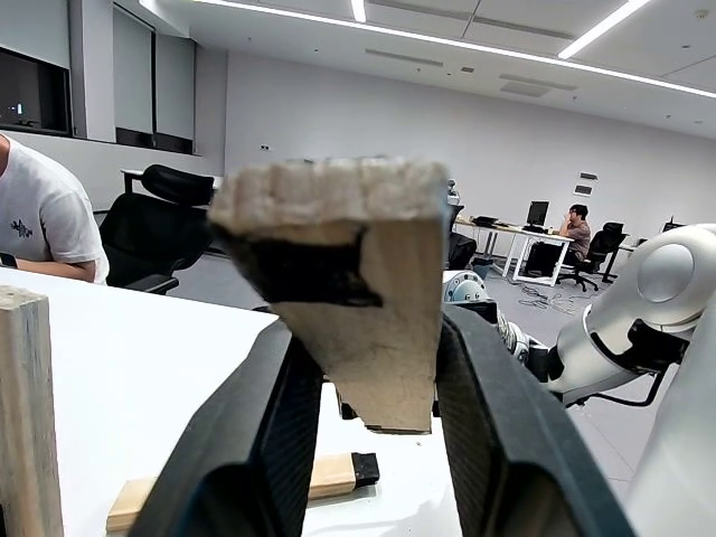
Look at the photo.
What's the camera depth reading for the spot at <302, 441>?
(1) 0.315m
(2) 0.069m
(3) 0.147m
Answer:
(2) 0.069m
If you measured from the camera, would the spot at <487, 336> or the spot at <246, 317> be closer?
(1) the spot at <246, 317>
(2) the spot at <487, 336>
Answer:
(2) the spot at <487, 336>
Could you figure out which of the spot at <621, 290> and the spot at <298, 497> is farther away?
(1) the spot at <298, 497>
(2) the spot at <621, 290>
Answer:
(2) the spot at <621, 290>
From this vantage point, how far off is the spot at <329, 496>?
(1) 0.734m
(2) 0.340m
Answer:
(2) 0.340m
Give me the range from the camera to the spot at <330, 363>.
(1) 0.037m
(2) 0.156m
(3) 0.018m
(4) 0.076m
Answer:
(4) 0.076m
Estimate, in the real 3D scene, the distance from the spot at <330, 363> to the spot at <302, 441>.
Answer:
0.017m.
